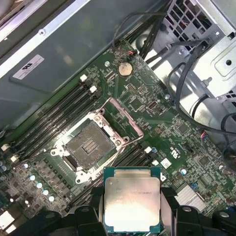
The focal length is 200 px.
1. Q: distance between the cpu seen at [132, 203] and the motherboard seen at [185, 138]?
17.8 cm
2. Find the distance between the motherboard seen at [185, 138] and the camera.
29.3 cm
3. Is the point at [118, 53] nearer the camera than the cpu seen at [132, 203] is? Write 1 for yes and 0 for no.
0
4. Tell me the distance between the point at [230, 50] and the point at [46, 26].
18.7 cm
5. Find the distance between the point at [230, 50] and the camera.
20.8 cm
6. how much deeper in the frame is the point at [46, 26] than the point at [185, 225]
5.1 cm
